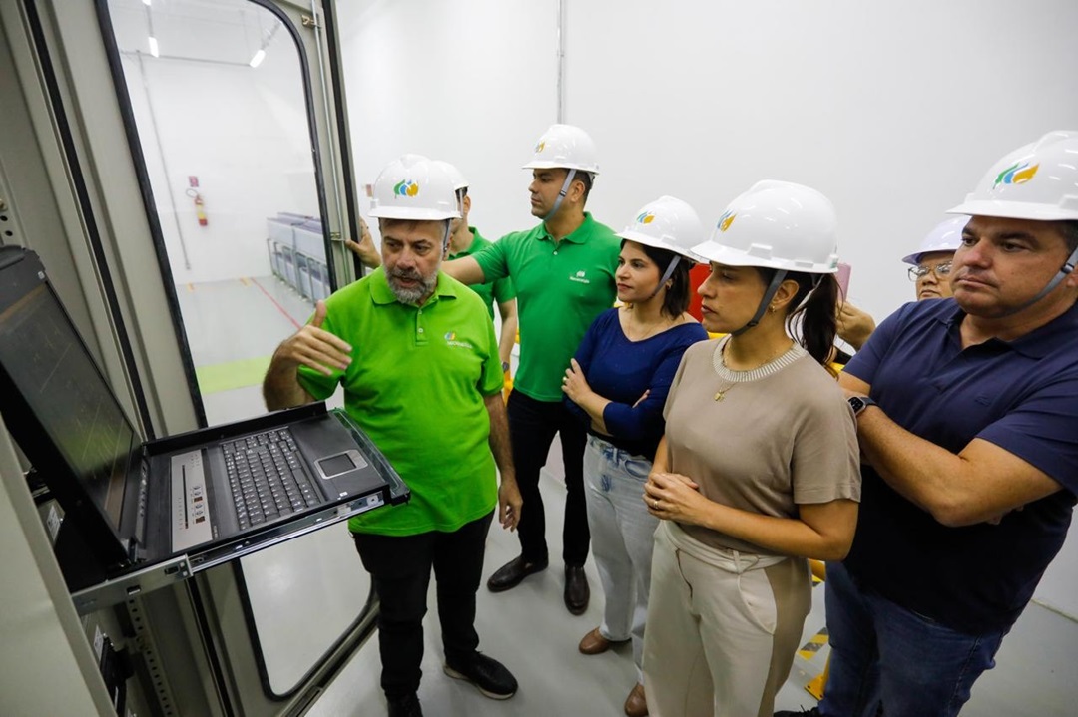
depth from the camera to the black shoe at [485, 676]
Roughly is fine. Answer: about 2.1 m
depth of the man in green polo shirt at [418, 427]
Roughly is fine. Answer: about 1.6 m
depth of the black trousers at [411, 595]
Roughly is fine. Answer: about 1.8 m
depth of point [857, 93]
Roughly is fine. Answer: about 2.3 m
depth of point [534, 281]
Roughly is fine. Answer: about 2.3 m
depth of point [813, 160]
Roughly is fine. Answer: about 2.5 m
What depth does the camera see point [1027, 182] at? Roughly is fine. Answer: about 1.2 m
